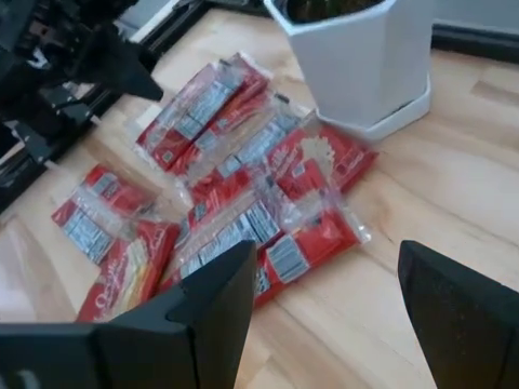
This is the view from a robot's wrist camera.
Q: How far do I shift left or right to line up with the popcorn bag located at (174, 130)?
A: 174 mm left
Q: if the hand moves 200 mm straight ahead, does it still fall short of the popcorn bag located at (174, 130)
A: yes
